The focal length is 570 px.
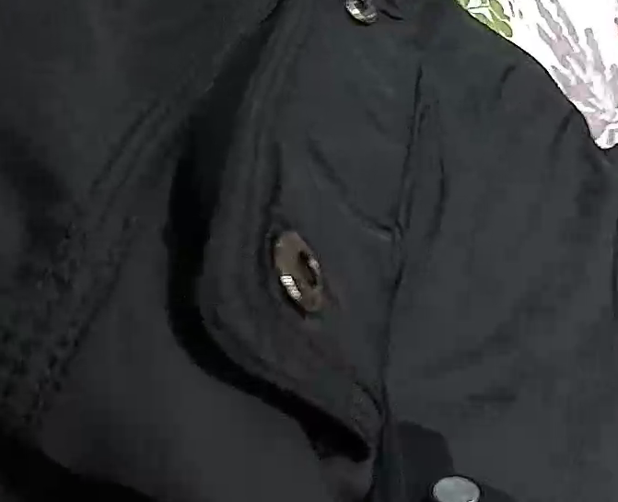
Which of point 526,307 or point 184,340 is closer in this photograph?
point 184,340

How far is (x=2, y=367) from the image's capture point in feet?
0.24

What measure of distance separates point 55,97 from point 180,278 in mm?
40

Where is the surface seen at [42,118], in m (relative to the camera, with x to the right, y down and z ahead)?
(-0.046, -0.022, 0.087)

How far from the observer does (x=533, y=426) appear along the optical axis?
16.0 cm

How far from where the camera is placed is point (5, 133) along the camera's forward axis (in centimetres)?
8.5

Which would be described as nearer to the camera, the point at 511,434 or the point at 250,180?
the point at 250,180

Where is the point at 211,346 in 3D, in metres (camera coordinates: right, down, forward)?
(-0.014, 0.014, 0.082)

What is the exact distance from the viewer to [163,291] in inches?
3.26

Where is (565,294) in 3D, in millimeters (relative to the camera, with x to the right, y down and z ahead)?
(87, 15, 178)

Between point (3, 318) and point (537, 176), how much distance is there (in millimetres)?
168

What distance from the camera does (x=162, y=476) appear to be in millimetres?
71

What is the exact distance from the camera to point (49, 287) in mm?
77

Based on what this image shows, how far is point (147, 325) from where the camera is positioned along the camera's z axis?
0.262ft

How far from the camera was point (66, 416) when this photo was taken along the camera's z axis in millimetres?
72

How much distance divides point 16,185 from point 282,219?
4.5cm

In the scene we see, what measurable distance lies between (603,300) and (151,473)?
17.7 centimetres

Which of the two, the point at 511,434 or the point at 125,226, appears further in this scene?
the point at 511,434

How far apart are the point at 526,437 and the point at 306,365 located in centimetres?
10.6

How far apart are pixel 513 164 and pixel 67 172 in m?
0.14

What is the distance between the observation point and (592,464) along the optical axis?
0.17 meters
